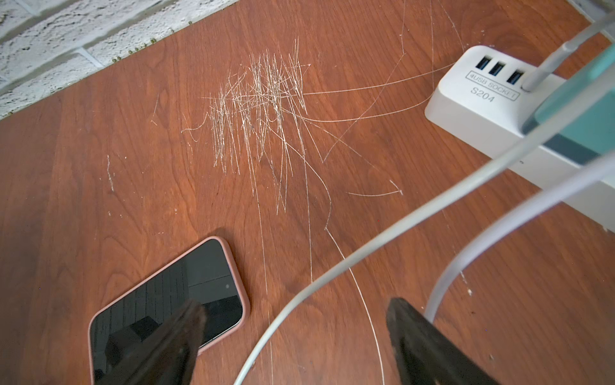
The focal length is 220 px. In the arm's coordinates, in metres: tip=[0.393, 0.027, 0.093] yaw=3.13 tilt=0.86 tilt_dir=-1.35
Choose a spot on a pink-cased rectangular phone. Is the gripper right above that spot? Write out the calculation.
Pink-cased rectangular phone: pixel (242, 295)
Where the gripper would land: (323, 297)
Gap right in the picture ≈ -0.066 m
Gap up in the picture ≈ 0.000 m
Picture right, in the arm's axes = (cos(yaw), sin(yaw)) = (cos(3.13), sin(3.13)) = (-1.000, 0.012)
Picture up, in the arm's axes = (-sin(yaw), cos(yaw)) = (-0.012, -1.000)
Move = gap right × picture right + gap up × picture up = -0.066 × (-1.000, 0.012) + 0.000 × (-0.012, -1.000) = (0.066, -0.001) m
New position = tip + move = (0.393, 0.027) + (0.066, -0.001) = (0.459, 0.026) m
Distance to move = √(0.066² + (-0.001)²) = 0.066 m
Lined up (within 0.02 m)? 0.066 ≥ 0.02, so no
